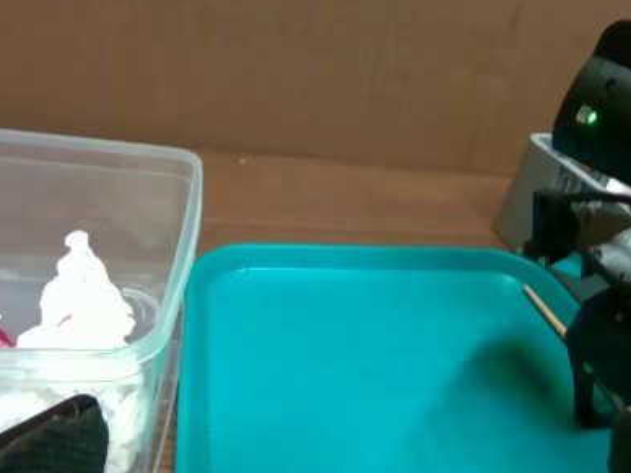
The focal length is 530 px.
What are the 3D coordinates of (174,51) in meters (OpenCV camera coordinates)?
(-0.141, -0.188, 0.549)

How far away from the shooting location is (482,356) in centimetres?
36.2

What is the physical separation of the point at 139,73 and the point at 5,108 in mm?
140

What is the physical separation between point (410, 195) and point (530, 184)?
0.138 metres

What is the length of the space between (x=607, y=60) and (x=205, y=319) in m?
0.279

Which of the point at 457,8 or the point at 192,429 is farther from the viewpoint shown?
the point at 457,8

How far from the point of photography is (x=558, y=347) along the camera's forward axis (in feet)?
1.247

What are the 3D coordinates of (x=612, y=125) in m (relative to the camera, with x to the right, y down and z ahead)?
(0.129, -0.048, 0.219)

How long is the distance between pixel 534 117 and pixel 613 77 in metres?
0.437

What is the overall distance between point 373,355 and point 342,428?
65mm

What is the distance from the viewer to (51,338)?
10.31 inches

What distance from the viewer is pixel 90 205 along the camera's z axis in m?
0.344

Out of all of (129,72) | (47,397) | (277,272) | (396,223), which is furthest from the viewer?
(129,72)

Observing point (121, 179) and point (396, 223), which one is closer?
point (121, 179)

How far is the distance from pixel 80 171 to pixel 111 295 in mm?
80

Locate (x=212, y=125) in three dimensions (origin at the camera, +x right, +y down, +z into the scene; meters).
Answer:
(-0.112, -0.122, 0.594)

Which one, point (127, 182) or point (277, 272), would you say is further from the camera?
point (277, 272)

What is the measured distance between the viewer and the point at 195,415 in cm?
28.6

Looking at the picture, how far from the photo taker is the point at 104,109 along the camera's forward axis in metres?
0.574

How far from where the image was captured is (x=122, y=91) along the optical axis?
22.31 inches

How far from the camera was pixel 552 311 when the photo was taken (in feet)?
1.356

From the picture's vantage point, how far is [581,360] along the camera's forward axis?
0.915 ft

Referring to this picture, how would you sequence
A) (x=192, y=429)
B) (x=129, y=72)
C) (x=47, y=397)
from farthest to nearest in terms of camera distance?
(x=129, y=72)
(x=192, y=429)
(x=47, y=397)
